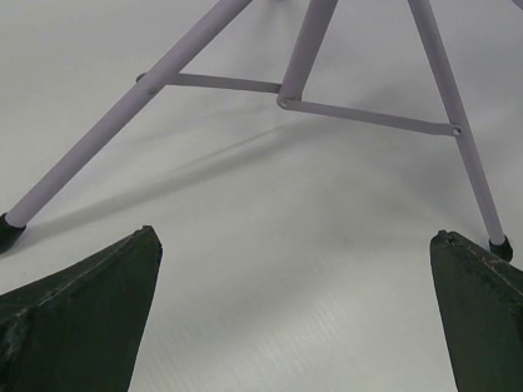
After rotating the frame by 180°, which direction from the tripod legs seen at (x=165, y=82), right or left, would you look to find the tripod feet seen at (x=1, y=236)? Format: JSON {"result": "right"}
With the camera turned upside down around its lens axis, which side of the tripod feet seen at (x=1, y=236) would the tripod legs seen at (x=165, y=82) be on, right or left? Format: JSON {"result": "left"}
